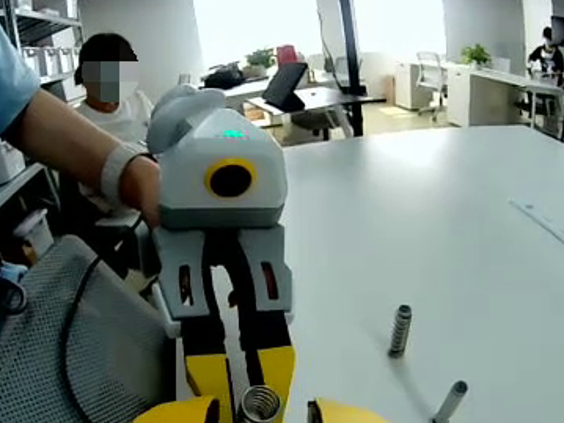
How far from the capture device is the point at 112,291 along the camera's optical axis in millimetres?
294

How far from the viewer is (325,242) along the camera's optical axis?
455 millimetres

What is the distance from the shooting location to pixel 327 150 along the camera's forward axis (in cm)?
79.5

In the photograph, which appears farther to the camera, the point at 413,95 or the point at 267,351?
the point at 413,95

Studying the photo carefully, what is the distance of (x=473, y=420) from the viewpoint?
203 millimetres

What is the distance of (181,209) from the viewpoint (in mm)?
183

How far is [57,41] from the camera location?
2680 mm

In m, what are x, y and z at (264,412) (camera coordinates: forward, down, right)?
(0.126, 0.087, -0.006)

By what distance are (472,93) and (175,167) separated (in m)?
3.64

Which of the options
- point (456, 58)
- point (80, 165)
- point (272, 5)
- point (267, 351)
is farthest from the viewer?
point (456, 58)

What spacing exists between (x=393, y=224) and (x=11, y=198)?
2.15 m

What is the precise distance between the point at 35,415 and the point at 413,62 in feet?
15.93

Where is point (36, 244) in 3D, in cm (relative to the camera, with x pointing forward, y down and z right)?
(154.6, 16.1, -141.3)

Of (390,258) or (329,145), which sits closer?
(390,258)

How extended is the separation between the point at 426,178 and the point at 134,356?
57.8cm

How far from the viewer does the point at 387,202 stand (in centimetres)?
54.2

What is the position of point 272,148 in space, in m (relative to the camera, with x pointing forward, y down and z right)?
(0.173, -0.033, -0.005)

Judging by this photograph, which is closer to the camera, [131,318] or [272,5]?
[131,318]

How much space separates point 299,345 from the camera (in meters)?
0.30

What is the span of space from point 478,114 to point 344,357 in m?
3.62

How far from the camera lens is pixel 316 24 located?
151.13 inches

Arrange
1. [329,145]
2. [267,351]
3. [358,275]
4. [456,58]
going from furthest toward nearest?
[456,58], [329,145], [358,275], [267,351]

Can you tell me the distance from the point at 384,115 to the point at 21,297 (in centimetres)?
424.0
